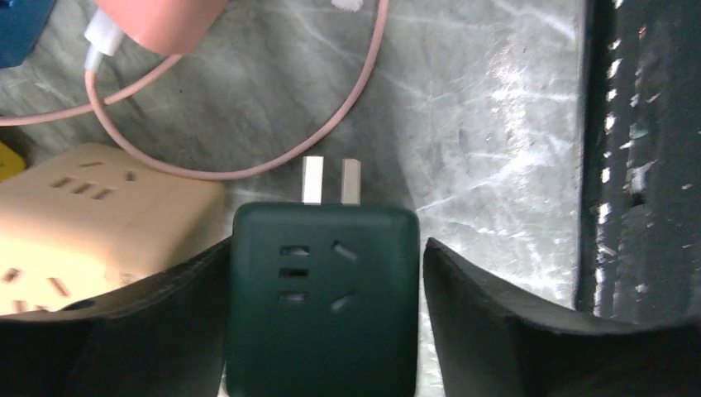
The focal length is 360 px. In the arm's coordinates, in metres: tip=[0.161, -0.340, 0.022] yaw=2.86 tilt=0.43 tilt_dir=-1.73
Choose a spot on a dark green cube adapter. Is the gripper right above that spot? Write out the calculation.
Dark green cube adapter: pixel (322, 335)
Spot straight below the gripper: (334, 242)
Offset right in the picture ≈ 0.001 m
Offset up in the picture ≈ -0.001 m
Picture right, in the arm's axes = (cos(yaw), sin(yaw)) = (cos(2.86), sin(2.86)) = (-0.961, 0.278)
Picture up, in the arm's axes = (-sin(yaw), cos(yaw)) = (-0.278, -0.961)
Move = offset right × picture right + offset up × picture up = 0.001 × (-0.961, 0.278) + (-0.001) × (-0.278, -0.961) = (-0.001, 0.001) m
Goal = tip + move = (0.161, -0.340) + (-0.001, 0.001) = (0.160, -0.339) m
Distance to move = √((-0.001)² + 0.001²) = 0.001 m
Lined up (within 0.02 m)? 0.001 < 0.02, so yes
